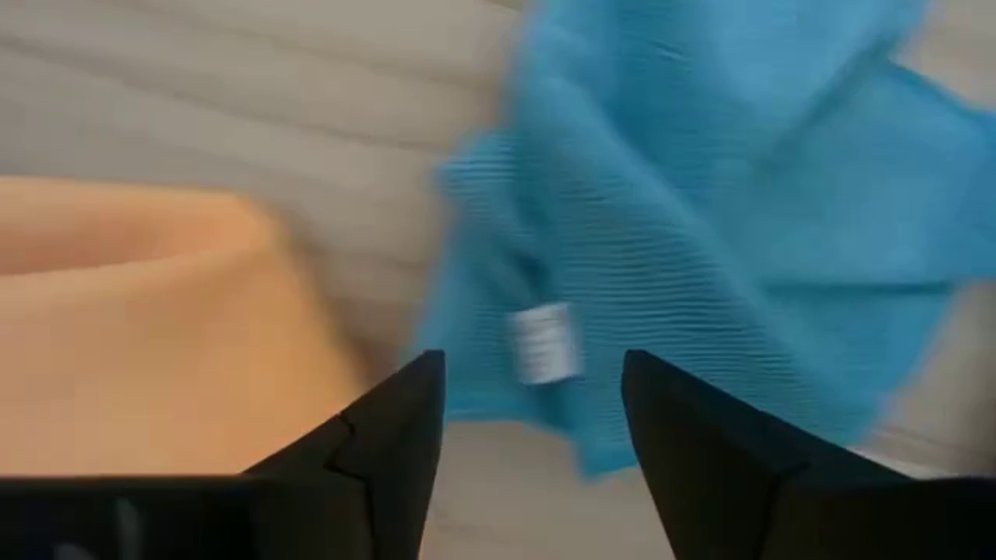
The blue towel near [724, 185], left of the hand or right of it? Tell me briefly.
From what I can see, right.
tcp to the blue towel near [724, 185] along the approach axis, how far
Tell me briefly.
Roughly 77 millimetres.
Are your fingers closer to the small white tag near [540, 324] or the soft orange microfiber towel near [178, 366]? Tell me briefly.
The nearer one: the small white tag.
